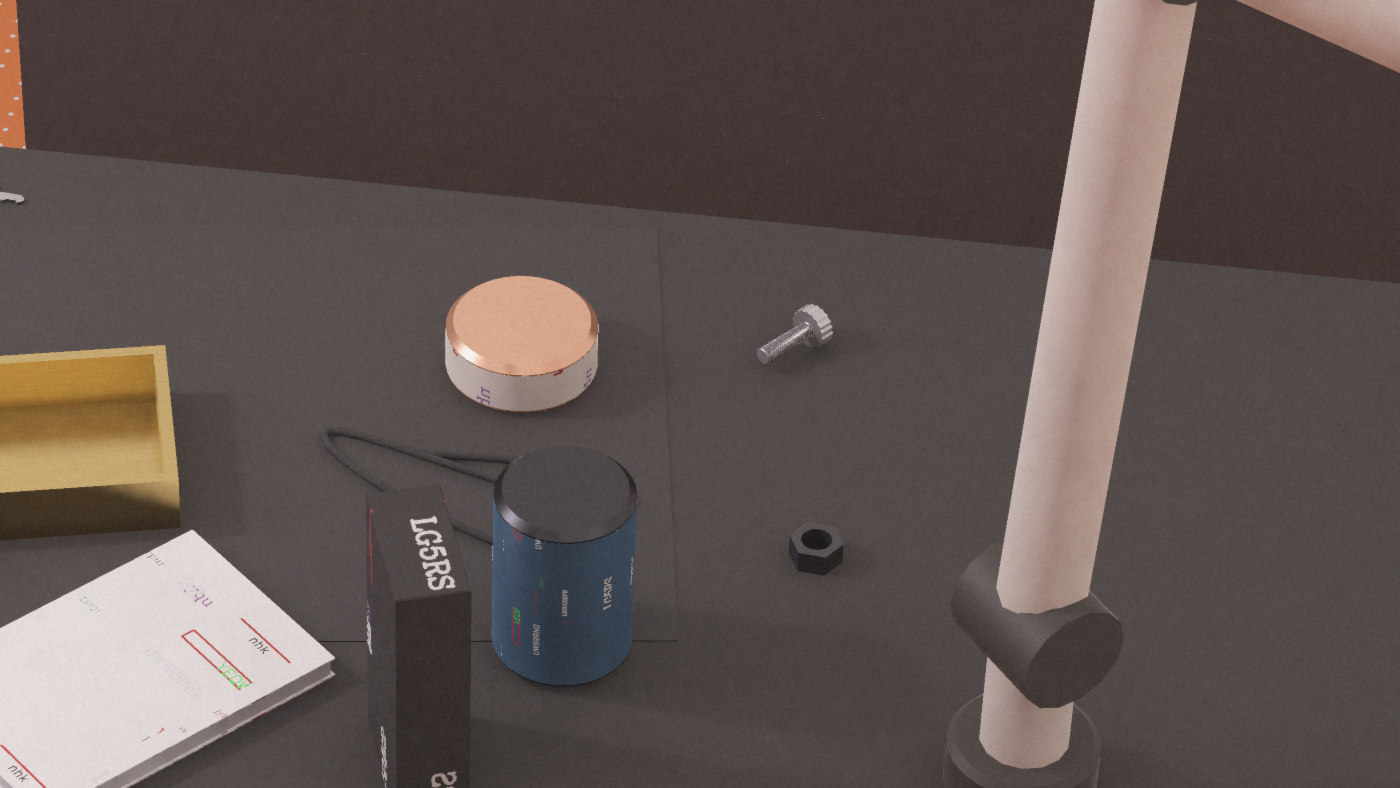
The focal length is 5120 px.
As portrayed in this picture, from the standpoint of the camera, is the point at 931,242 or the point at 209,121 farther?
the point at 209,121

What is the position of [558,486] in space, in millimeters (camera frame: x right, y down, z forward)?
(-73, 48, 2630)

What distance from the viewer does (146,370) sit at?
9.255 feet

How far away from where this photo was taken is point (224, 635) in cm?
267.8

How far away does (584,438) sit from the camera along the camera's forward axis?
2825 millimetres

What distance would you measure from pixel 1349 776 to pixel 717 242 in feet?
1.753

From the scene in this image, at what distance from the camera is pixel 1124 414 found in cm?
285.8

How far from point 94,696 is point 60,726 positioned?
0.090ft

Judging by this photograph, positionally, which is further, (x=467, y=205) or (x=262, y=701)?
(x=467, y=205)

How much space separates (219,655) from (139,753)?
0.082 m

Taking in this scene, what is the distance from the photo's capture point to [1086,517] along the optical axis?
249.1 cm

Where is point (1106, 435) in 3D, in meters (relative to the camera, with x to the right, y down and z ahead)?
(0.196, 0.020, 2.460)

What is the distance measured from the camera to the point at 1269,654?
2715 millimetres

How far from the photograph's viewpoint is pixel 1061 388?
2439mm

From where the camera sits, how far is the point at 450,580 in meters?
2.503

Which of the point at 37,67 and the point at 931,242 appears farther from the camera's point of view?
the point at 37,67

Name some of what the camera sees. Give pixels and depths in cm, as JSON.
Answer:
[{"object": "nut", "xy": [816, 540], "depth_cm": 276.3}, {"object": "can", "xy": [521, 344], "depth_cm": 283.0}]

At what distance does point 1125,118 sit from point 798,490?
1.697ft
